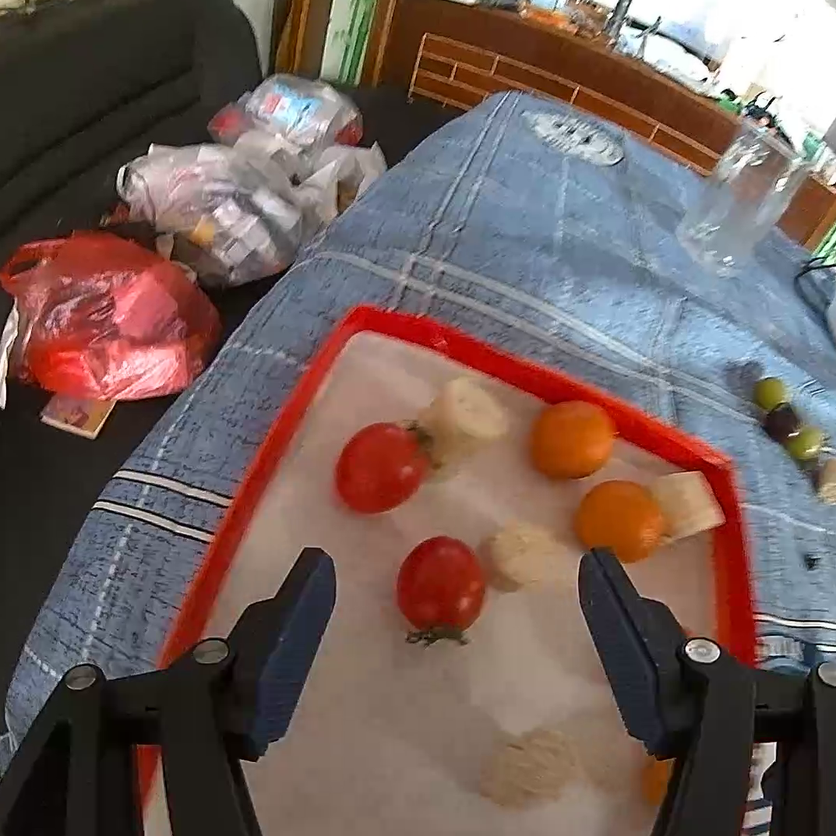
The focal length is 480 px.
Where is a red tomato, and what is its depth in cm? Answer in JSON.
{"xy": [382, 463], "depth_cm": 15.6}
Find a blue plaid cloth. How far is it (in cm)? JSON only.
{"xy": [551, 238], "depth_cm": 32.6}
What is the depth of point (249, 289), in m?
0.642
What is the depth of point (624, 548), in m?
0.176
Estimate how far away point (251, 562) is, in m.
0.142
